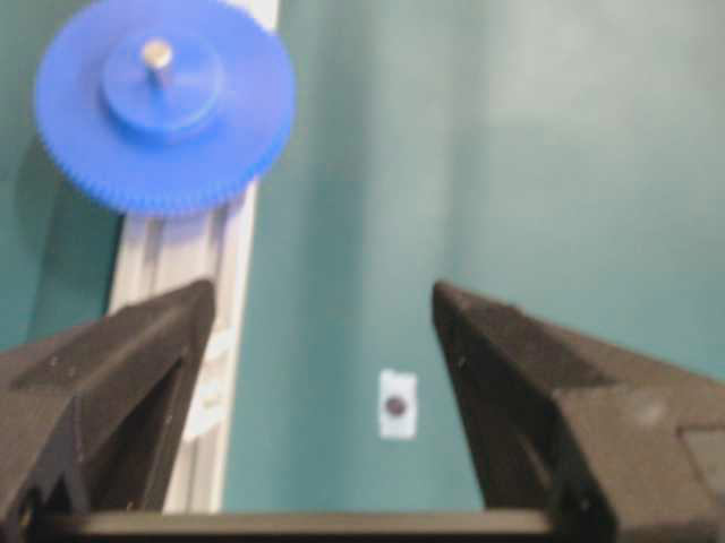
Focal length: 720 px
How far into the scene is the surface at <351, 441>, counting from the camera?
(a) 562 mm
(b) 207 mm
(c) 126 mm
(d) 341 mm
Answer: (d) 341 mm
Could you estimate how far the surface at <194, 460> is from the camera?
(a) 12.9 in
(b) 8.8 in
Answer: (a) 12.9 in
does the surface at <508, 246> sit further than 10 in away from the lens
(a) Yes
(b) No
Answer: (a) Yes
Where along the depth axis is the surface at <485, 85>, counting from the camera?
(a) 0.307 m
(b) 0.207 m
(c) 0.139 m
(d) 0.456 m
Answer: (d) 0.456 m
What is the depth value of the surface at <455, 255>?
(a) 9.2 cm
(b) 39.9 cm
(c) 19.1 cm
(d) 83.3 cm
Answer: (b) 39.9 cm
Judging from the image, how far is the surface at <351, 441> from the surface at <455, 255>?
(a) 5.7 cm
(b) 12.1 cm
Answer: (b) 12.1 cm
